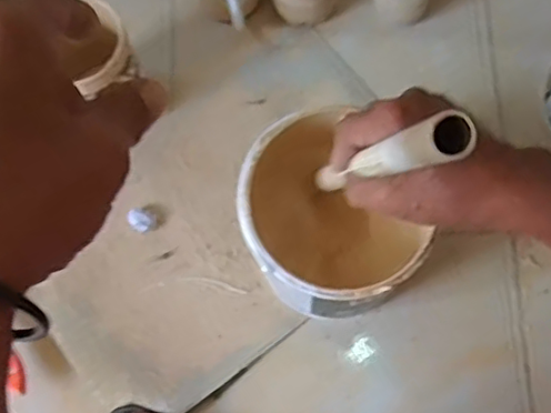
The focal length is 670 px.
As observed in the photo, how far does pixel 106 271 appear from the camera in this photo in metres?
0.78

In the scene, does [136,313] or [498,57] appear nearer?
[136,313]

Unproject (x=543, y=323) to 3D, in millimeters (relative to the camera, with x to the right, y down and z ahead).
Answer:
(301, 132, 742)

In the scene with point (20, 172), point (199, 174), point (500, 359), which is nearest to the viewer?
point (20, 172)

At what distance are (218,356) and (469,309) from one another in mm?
288

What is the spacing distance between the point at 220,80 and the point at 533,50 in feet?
1.35

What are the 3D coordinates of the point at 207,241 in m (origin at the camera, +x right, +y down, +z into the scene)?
(-0.080, 0.042, 0.794)

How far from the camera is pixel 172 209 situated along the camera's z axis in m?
0.81

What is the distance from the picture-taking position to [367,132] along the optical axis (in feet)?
1.50

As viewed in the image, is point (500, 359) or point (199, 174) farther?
point (199, 174)

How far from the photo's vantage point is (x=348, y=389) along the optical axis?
0.74m

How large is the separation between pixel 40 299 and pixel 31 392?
0.11 m

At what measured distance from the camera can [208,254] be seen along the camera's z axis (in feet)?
2.59

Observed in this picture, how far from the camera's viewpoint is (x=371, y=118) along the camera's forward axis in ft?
1.50

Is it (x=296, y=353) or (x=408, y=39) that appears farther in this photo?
(x=408, y=39)

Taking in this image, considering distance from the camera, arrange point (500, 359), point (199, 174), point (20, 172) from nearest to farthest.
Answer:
point (20, 172)
point (500, 359)
point (199, 174)

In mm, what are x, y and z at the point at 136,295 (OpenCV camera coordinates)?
(-159, 103, 769)

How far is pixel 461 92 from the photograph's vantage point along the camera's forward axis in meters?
0.83

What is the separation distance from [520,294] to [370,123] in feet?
1.29

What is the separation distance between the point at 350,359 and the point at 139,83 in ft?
1.73

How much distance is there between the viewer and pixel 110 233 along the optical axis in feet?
2.60

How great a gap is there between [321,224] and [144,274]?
223mm

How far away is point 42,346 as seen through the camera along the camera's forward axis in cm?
74.8
